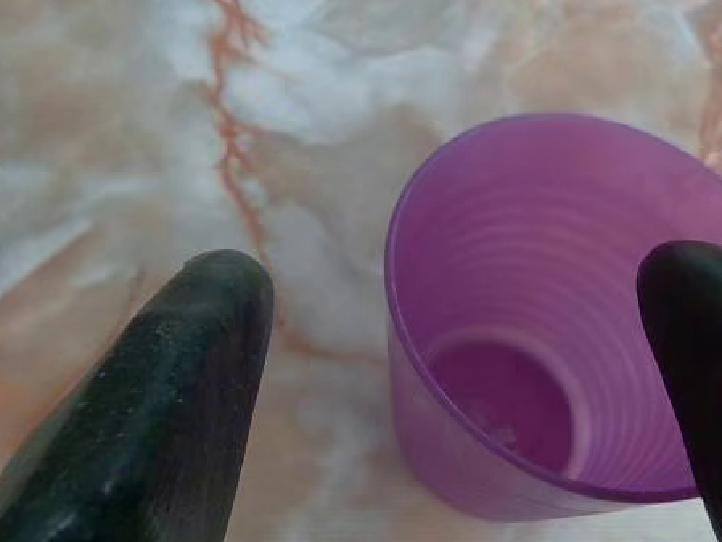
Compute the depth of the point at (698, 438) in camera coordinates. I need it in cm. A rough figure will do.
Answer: Roughly 8 cm from the viewpoint.
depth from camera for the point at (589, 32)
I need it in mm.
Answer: That's 266 mm.
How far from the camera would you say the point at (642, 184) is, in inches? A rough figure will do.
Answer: Roughly 5 in.
